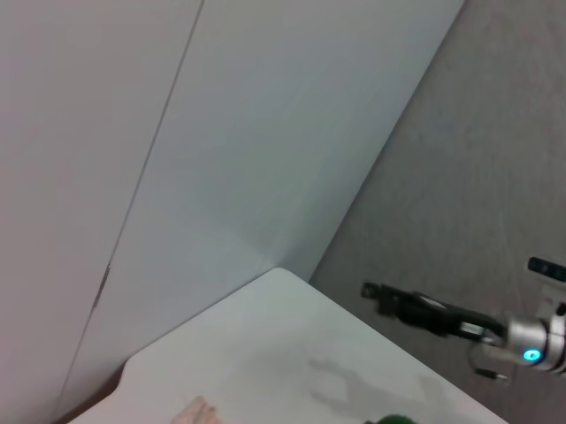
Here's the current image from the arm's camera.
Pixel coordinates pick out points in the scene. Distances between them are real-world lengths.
direct distance the spot at pixel (496, 182)–the spot at pixel (316, 338): 50.5 cm
the spot at pixel (21, 129) camera distance: 30.9 cm
farther from lens, the spot at pixel (496, 182) or the spot at pixel (316, 338): The spot at pixel (496, 182)
